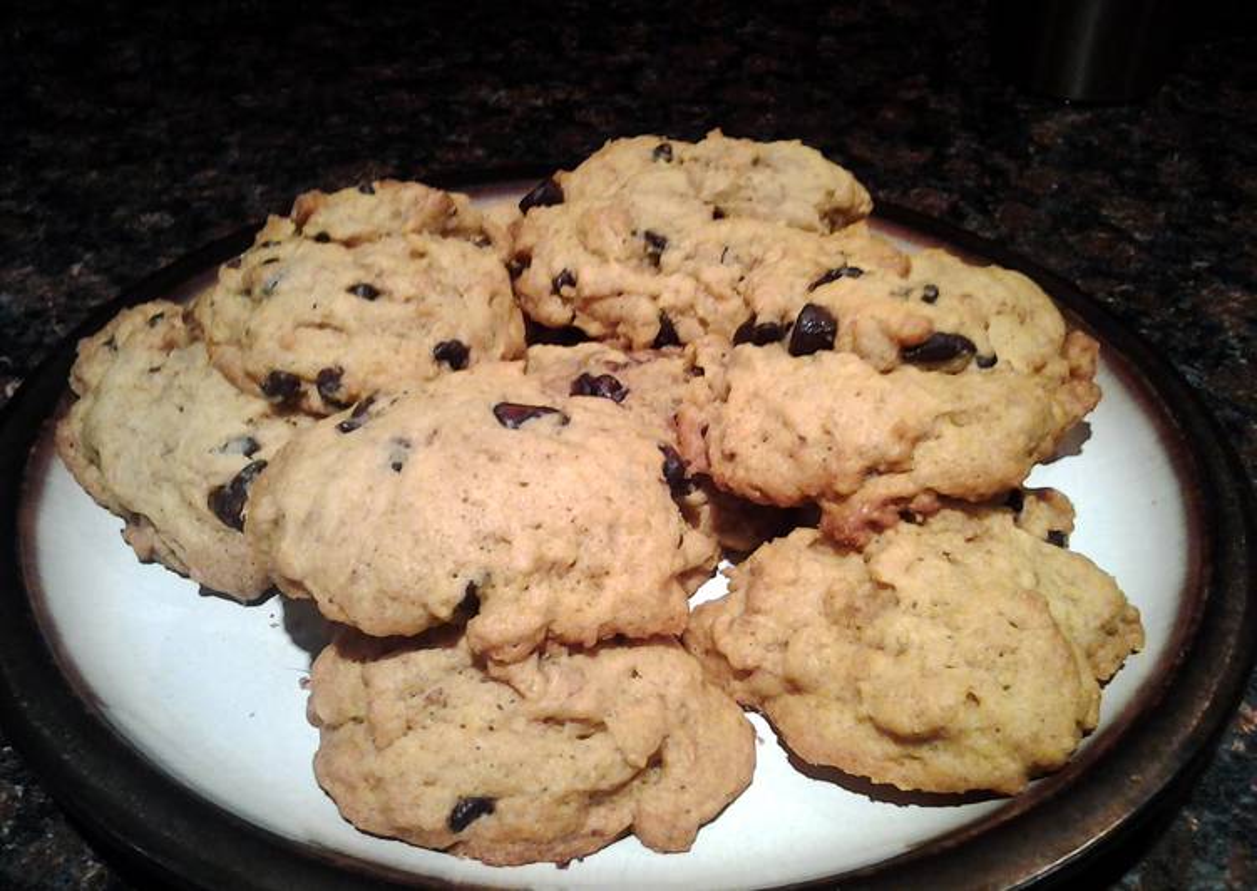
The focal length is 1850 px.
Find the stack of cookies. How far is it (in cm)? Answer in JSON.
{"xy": [618, 493], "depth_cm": 36.2}
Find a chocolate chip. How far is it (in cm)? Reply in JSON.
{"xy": [939, 349], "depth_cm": 37.1}
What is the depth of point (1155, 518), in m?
0.402
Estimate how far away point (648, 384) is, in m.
0.396
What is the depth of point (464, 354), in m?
0.399
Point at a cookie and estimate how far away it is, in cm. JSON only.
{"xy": [486, 515], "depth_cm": 35.2}
